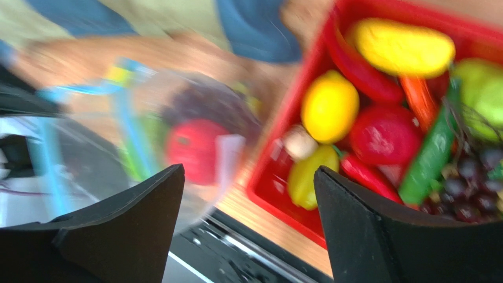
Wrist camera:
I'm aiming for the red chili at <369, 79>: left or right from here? right
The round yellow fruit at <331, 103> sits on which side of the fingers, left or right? right
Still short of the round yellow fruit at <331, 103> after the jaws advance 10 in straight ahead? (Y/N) N
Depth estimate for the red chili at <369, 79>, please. 12.0 in
